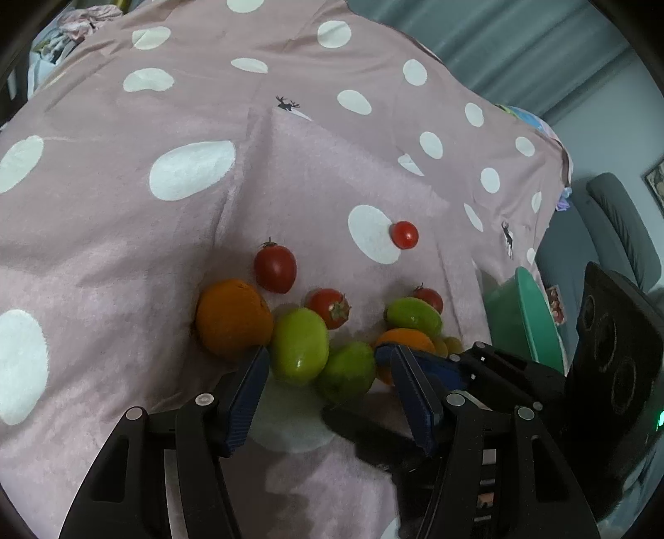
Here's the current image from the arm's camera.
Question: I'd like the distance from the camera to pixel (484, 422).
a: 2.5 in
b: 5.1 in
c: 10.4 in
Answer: a

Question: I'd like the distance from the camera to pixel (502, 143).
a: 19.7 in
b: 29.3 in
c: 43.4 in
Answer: a

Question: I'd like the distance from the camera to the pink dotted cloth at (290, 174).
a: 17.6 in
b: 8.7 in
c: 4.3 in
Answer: b

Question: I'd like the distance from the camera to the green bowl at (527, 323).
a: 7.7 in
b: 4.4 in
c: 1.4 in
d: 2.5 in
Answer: a

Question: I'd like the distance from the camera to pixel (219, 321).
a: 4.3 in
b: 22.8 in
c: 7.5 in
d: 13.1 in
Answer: a

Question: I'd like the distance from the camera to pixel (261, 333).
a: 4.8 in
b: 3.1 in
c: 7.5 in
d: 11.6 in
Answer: a

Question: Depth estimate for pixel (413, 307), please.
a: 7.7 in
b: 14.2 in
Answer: a

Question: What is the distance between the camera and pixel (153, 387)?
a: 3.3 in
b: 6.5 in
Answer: a

